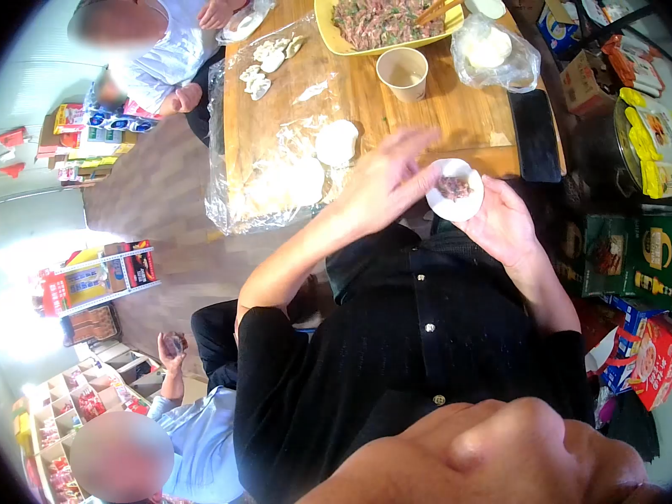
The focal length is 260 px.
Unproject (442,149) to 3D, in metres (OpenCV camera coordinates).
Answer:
(0.167, -0.163, 0.361)

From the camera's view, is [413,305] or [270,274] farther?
[270,274]

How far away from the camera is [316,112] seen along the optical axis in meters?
0.429

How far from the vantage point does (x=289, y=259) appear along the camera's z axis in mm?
313

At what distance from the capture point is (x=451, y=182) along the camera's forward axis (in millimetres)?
295

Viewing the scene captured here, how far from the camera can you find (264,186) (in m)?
0.488

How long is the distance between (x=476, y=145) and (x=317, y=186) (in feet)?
0.920

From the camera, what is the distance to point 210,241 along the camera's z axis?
60.98 inches

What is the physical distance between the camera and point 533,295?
11.04 inches

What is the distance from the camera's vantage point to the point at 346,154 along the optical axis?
16.14 inches

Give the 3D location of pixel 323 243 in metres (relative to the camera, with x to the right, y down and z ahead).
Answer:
(-0.014, -0.009, 0.281)

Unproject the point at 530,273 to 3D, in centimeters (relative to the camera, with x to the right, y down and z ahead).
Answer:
(25.5, 2.7, 26.9)

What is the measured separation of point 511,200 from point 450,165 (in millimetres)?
89

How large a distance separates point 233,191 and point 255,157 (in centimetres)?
9.0

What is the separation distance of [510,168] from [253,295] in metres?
0.436

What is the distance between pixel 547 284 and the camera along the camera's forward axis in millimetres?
266

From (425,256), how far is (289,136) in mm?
326

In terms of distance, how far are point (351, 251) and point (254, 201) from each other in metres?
0.227

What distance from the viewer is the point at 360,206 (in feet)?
0.835
